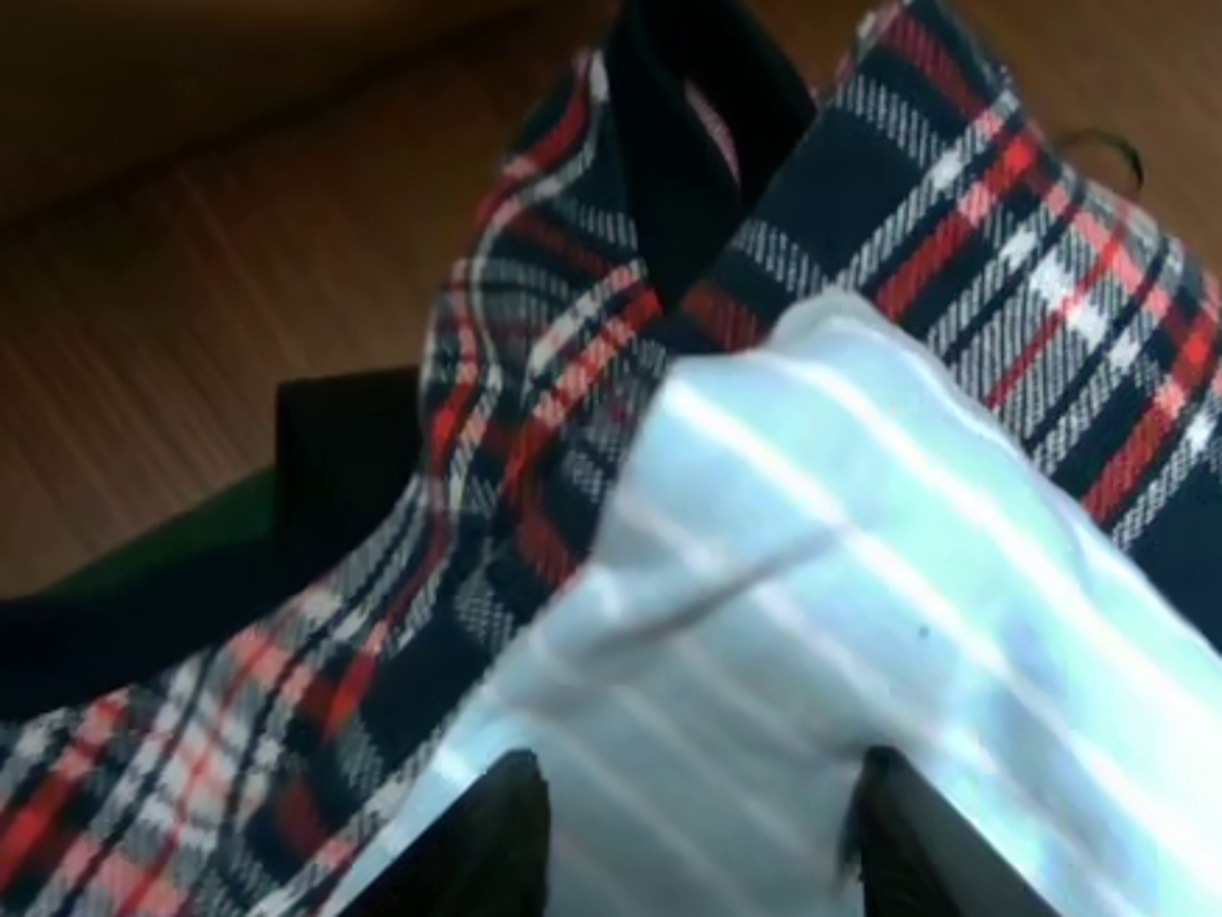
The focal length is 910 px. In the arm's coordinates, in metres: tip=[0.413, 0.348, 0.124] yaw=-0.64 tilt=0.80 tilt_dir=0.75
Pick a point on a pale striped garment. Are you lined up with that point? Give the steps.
Pale striped garment: pixel (879, 585)
Spot straight below the gripper: (703, 796)
Error right in the picture ~ 0.014 m
Error up in the picture ~ 0.021 m
Picture right, in the arm's axes = (cos(yaw), sin(yaw)) = (cos(-0.64), sin(-0.64)) = (0.802, -0.597)
Picture up, in the arm's axes = (-sin(yaw), cos(yaw)) = (0.597, 0.802)
Move = error right * picture right + error up * picture up = 0.014 * (0.802, -0.597) + 0.021 * (0.597, 0.802) = (0.024, 0.008) m
Target = tip + move = (0.413, 0.348) + (0.024, 0.008) = (0.437, 0.356) m
Distance to move = sqrt(0.024**2 + 0.008**2) = 0.025 m
Lined up (within 0.02 m)? 0.025 >= 0.02, so no
